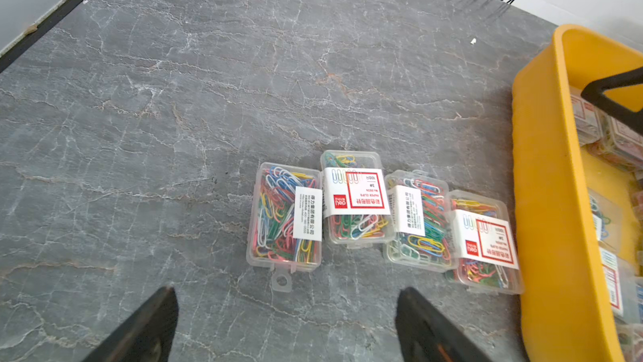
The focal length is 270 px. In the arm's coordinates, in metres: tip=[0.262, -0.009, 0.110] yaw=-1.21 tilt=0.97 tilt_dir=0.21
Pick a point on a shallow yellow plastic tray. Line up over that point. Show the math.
Shallow yellow plastic tray: pixel (569, 330)
Where the gripper would land: (255, 296)
Error right in the picture: about 0.193 m
Error up in the picture: about -0.019 m
Picture right, in the arm's axes = (cos(yaw), sin(yaw)) = (cos(-1.21), sin(-1.21)) = (0.353, -0.936)
Picture up, in the arm's axes = (-sin(yaw), cos(yaw)) = (0.936, 0.353)
Move = error right * picture right + error up * picture up = 0.193 * (0.353, -0.936) + (-0.019) * (0.936, 0.353) = (0.050, -0.187) m
Target = tip + move = (0.262, -0.009) + (0.050, -0.187) = (0.312, -0.196) m
Length of the move = sqrt(0.050^2 + (-0.187)^2) = 0.194 m
Lined up already (within 0.02 m)? 0.194 >= 0.02, so no
